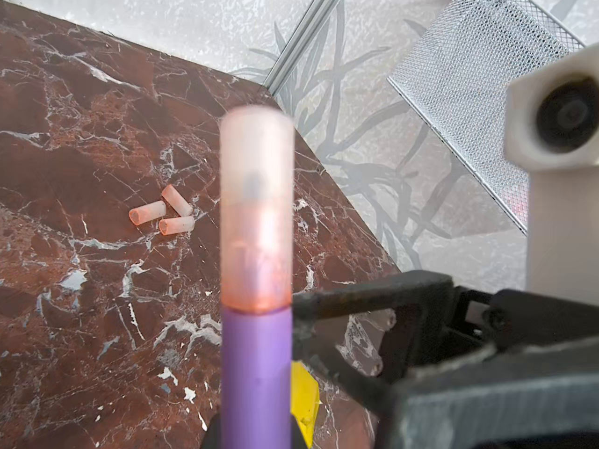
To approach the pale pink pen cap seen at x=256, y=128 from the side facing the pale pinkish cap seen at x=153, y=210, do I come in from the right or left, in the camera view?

Left

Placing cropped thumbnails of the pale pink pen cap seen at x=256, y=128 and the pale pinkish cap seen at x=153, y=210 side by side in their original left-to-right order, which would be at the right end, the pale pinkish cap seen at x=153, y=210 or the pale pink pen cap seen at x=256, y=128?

The pale pink pen cap

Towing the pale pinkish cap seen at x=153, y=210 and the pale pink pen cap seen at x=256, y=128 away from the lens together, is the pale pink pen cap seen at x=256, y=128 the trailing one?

Yes

